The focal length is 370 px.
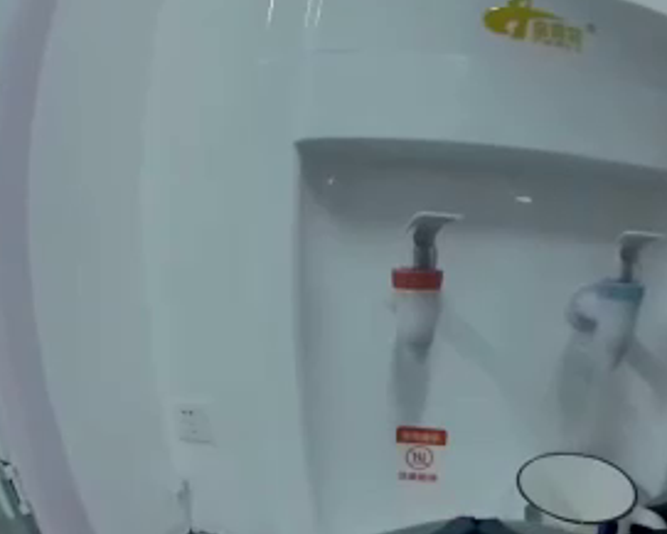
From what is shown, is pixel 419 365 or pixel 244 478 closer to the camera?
pixel 419 365

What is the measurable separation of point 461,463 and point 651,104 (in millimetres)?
259

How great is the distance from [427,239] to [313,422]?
0.141 metres

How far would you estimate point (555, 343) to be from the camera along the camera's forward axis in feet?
0.665

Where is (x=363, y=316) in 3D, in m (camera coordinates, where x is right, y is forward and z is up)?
(0.017, 0.231, -0.030)

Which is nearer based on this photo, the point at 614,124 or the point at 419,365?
the point at 614,124

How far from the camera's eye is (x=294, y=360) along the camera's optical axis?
21.3cm

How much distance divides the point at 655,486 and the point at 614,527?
7.5cm

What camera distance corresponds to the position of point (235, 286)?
62.1cm

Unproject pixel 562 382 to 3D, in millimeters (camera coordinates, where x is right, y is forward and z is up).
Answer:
(147, 202, -74)

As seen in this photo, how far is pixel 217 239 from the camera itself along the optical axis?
2.054ft

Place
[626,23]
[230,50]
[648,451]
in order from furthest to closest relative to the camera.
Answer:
1. [230,50]
2. [648,451]
3. [626,23]

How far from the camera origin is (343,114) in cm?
19.3

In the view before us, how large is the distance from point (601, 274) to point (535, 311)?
1.98 inches

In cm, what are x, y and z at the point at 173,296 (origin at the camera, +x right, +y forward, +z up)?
(-27.6, 66.2, -4.4)

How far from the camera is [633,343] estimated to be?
0.188 meters

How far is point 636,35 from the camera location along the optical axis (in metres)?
0.152

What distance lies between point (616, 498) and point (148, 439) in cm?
75.0

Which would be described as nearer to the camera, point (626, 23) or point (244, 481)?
point (626, 23)

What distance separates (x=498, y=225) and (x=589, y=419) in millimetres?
151

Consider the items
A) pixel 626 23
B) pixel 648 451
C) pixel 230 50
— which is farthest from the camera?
pixel 230 50

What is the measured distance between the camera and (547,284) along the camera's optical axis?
20.2cm

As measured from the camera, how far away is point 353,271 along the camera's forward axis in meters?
0.229
